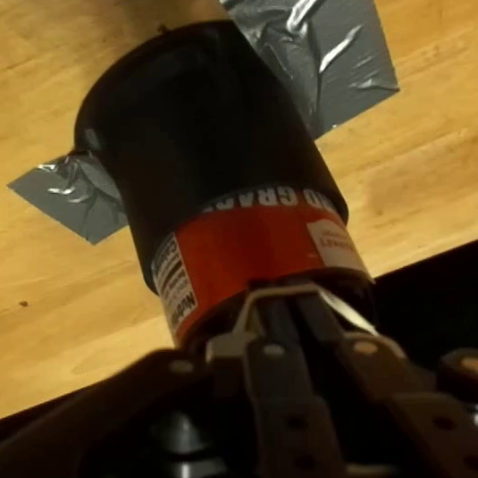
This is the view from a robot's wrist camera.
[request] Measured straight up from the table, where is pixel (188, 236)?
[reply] It's 76 mm up.
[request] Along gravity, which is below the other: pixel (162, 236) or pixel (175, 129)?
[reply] Pixel (175, 129) is lower.
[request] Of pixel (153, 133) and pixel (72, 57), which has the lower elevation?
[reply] Pixel (72, 57) is lower.
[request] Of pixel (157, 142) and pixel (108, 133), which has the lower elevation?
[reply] It's pixel (108, 133).
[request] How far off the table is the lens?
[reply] It's 190 mm up.
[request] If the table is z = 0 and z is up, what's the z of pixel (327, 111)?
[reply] Its height is 0 mm.
